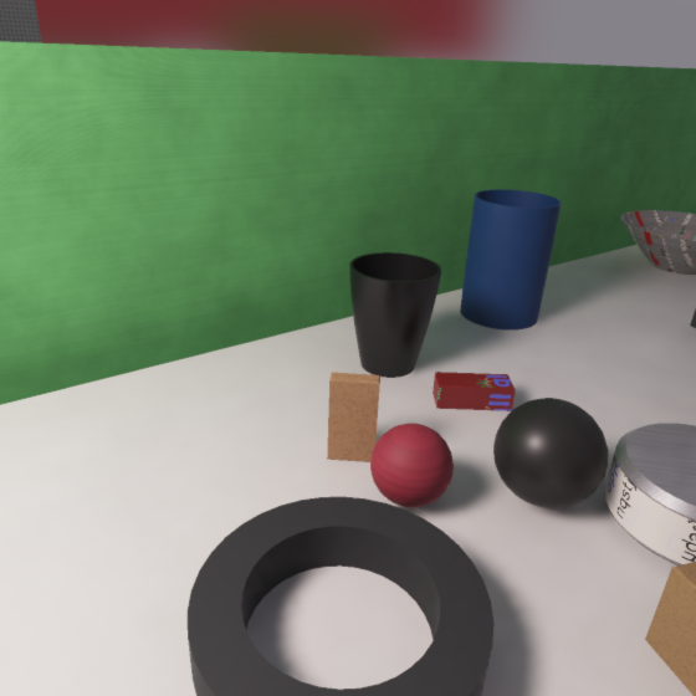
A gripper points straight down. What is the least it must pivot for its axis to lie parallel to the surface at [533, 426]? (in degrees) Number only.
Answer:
51
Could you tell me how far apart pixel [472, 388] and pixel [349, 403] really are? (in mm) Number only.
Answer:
104
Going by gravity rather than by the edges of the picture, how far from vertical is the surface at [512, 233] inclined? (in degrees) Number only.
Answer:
0
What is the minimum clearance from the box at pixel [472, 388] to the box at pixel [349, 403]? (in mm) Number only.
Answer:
68
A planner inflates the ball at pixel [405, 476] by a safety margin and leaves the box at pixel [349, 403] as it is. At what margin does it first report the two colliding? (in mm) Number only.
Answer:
12
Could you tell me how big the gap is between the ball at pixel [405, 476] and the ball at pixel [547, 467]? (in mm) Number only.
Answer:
23
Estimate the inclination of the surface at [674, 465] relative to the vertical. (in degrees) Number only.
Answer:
90
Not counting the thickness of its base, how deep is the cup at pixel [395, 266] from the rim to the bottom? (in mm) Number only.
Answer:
74
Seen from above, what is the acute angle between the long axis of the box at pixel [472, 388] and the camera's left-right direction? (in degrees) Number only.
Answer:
0
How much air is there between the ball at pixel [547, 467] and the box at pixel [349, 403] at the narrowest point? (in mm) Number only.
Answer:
64
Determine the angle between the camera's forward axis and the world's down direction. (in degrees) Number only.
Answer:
64
